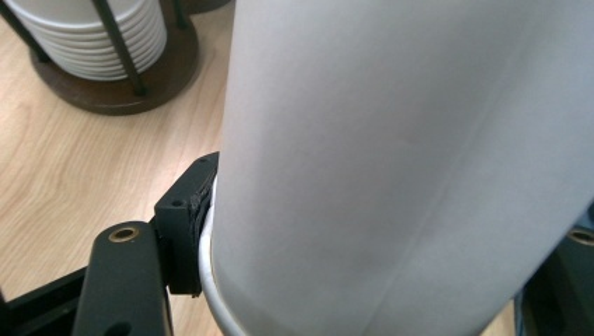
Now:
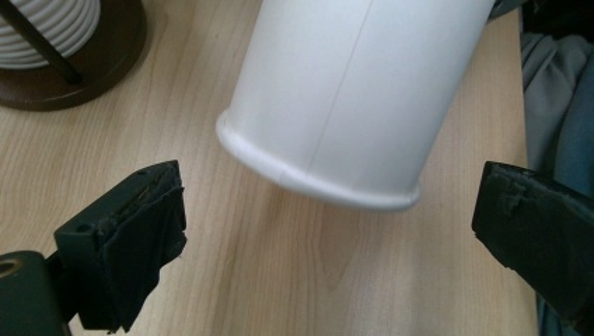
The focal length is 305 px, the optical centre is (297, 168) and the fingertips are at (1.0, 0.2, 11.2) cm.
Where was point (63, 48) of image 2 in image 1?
[138, 66]
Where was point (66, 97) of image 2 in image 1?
[130, 105]
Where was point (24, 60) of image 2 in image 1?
[106, 74]
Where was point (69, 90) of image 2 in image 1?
[134, 100]
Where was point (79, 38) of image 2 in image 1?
[149, 61]
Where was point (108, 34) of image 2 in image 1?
[170, 60]
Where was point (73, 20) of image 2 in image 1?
[149, 46]
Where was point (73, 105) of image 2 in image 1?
[134, 113]
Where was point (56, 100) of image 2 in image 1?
[122, 107]
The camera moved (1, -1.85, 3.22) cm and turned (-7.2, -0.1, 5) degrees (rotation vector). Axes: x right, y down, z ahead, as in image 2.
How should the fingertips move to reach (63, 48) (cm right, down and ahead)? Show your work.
Same point in image 1: (138, 66)
Lens distortion: small
With the camera's turn undone = (138, 66) rotated by (7.2, 0.1, -5) degrees = (120, 37)
Shift in x = 120 - 63 = 57 px
Pixels from centre = 120 - 297 = -177 px
Depth = (focal length * move right - pixels from centre * move ahead) / shift = (305 * 1 - (-177) * 3.22) / 57 = (305 - (-569.94)) / 57 = 874.94 / 57 = 15.3 cm
Right of the camera = (x - centre x) * depth / focal length = (63 - 297) * 15.3 / 305 = -11.7 cm
Down from the camera = (y - centre y) * depth / focal length = (48 - 168) * 15.3 / 305 = -6.0 cm
From the fingertips = (right, down, depth) - fingertips = (-11.7, -6.0, 15.3) - (1.0, 0.2, 11.2) = (-12.7, -6.2, 4.1) cm
Between the fingers? no
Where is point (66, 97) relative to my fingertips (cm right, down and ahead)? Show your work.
Same point in image 1: (130, 105)
Lens distortion: small
With the camera's turn undone = (130, 105) rotated by (7.2, 0.1, -5) degrees = (119, 79)
Shift in x = 119 - 66 = 53 px
Pixels from centre = 119 - 297 = -178 px
Depth = (focal length * move right - pixels from centre * move ahead) / shift = (305 * 1 - (-178) * 3.22) / 53 = (305 - (-573.16)) / 53 = 878.16 / 53 = 16.6 cm
Right of the camera = (x - centre x) * depth / focal length = (66 - 297) * 16.6 / 305 = -12.6 cm
Down from the camera = (y - centre y) * depth / focal length = (97 - 168) * 16.6 / 305 = -3.9 cm
From the fingertips = (right, down, depth) - fingertips = (-12.6, -3.9, 16.6) - (1.0, 0.2, 11.2) = (-13.6, -4.1, 5.4) cm
Between the fingers? no
